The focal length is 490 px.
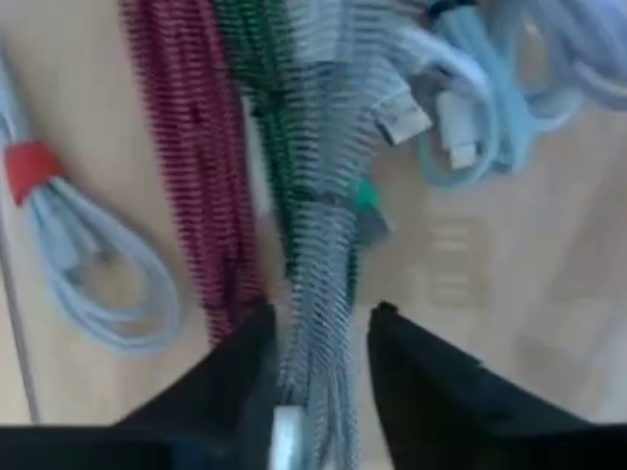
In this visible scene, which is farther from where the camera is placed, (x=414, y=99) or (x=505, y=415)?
(x=414, y=99)

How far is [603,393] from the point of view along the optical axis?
179mm

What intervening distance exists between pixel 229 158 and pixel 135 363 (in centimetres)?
8.8

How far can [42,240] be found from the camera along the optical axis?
0.162m

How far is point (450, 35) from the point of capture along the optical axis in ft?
0.461

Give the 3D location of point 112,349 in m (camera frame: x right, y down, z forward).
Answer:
(-0.076, 0.044, 0.179)

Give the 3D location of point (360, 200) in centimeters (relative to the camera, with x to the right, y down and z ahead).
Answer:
(1.5, -1.1, 16.3)

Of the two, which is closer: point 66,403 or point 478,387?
point 478,387

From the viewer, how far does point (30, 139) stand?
169mm

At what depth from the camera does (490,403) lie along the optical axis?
0.066 meters

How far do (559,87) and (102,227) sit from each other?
0.158 metres

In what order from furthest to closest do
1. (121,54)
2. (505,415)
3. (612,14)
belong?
(121,54)
(612,14)
(505,415)

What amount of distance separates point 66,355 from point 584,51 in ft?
0.655

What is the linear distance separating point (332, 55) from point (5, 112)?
0.122 m

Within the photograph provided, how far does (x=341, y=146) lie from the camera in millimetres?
139

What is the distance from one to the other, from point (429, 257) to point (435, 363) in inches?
3.94

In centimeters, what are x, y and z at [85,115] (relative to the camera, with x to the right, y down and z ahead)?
(-8.2, -4.3, 17.0)

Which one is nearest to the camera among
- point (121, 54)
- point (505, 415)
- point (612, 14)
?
point (505, 415)

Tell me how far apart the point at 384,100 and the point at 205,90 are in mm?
53

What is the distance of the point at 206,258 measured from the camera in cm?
15.5

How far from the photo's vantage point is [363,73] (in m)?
0.139

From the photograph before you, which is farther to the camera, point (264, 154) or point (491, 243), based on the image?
point (491, 243)

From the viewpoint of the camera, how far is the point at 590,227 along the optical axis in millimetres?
173
